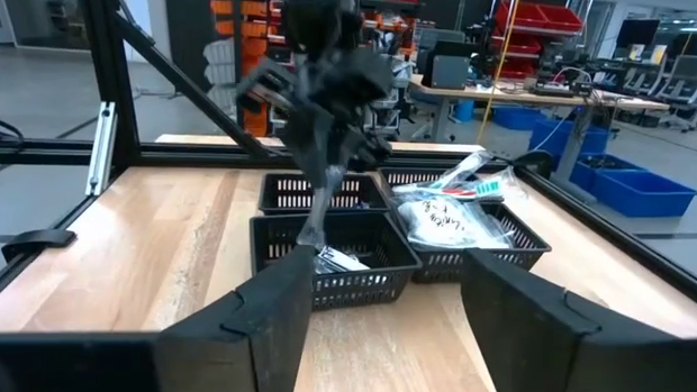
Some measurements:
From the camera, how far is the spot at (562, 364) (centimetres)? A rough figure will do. I'd estimate 6 cm.
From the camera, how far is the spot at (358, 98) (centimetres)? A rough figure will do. I'd estimate 37 cm.
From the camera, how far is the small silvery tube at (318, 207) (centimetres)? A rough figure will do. I'd estimate 34 cm.
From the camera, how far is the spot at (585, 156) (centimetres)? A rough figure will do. I'd estimate 302 cm.
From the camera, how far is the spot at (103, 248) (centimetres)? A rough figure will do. I'd estimate 40 cm.
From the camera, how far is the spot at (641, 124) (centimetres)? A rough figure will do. I'd estimate 472 cm.
